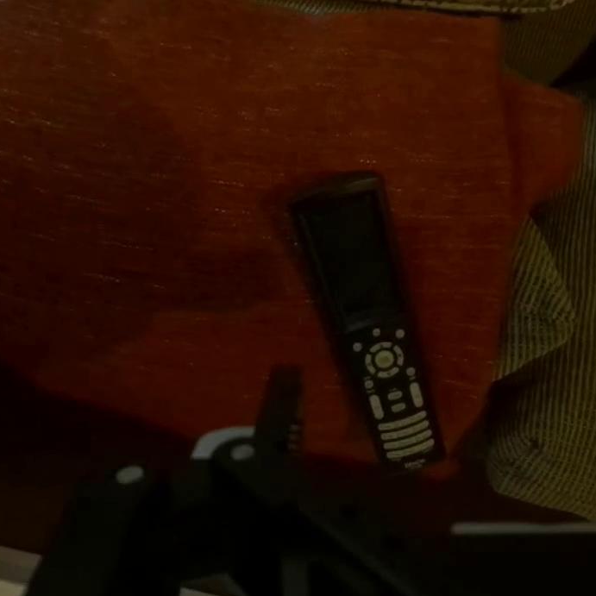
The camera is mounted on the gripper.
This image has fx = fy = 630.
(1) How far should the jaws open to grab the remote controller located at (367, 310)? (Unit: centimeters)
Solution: Roughly 5.3 cm
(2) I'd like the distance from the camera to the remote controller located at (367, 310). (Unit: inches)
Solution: Roughly 16.2 in
